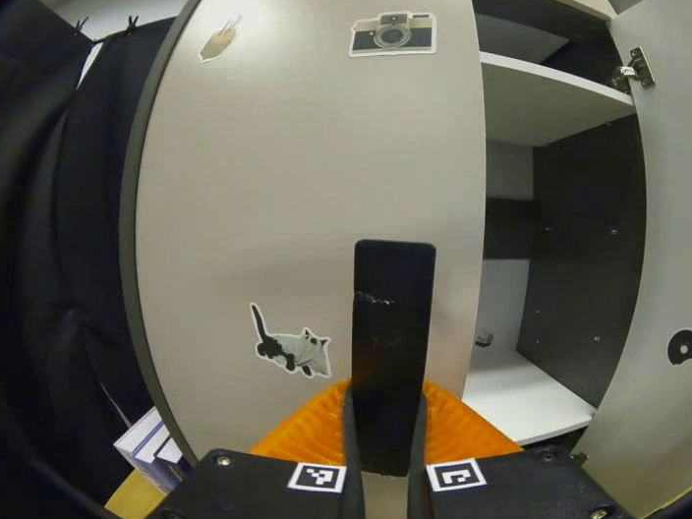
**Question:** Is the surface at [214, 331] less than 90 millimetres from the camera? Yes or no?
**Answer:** No

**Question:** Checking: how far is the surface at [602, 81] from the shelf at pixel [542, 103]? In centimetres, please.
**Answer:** 11.8

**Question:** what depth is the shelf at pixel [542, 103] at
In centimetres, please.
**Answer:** 26.4

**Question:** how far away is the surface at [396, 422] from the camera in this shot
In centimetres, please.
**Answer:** 14.1

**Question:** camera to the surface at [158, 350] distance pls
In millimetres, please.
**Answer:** 235

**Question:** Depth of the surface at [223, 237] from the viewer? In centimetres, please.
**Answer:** 20.9

